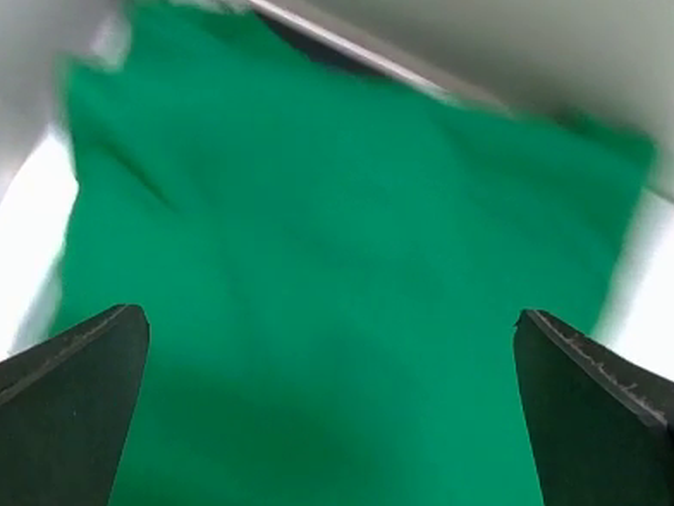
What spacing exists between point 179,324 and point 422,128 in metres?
0.122

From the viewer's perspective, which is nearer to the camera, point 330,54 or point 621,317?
point 621,317

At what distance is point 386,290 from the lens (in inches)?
10.26

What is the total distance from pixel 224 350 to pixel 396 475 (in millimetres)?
79

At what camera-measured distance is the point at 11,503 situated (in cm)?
9.5

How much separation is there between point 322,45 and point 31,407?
25.4 cm

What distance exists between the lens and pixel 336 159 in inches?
10.61

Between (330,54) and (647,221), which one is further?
(330,54)

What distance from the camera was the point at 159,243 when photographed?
26.2 centimetres

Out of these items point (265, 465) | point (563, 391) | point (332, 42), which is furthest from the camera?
point (332, 42)

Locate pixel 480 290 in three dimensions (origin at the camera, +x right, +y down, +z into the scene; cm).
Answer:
(5.7, 1.5, 26.5)

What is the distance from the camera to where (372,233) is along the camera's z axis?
0.263 metres

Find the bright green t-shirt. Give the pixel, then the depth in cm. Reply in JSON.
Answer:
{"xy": [330, 276], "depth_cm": 25.9}

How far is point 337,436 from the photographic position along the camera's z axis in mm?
252

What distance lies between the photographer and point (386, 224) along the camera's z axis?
0.264 metres

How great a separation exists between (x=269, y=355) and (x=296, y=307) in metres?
0.021

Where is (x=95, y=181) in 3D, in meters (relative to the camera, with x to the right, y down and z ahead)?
(-0.097, -0.029, 0.272)

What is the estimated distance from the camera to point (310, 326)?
256mm
